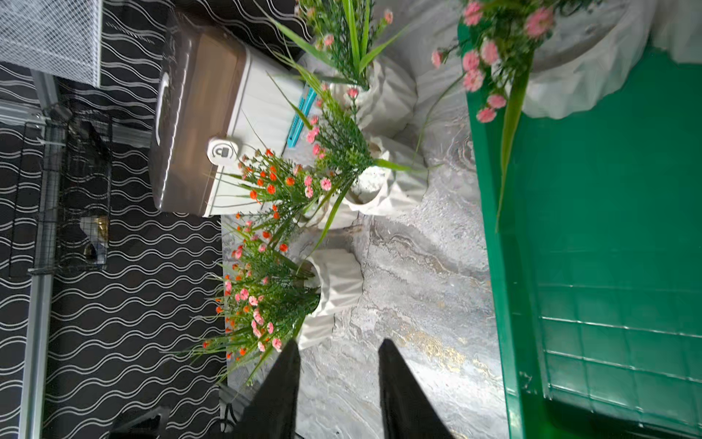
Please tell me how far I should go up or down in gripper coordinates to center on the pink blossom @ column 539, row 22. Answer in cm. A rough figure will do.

Move the gripper 11 cm up.

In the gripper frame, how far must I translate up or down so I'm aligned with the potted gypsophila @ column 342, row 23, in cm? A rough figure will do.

Move 14 cm up.

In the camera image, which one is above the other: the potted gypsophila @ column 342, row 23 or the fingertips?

The potted gypsophila @ column 342, row 23 appears above the fingertips in the camera image.

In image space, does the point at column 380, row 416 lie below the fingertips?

Yes.

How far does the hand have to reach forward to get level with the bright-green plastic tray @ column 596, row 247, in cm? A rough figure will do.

Looks like 11 cm.

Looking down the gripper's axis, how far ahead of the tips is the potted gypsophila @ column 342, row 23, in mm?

228 mm.

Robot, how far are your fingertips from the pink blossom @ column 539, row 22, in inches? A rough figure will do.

7 in.

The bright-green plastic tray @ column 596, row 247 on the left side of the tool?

No

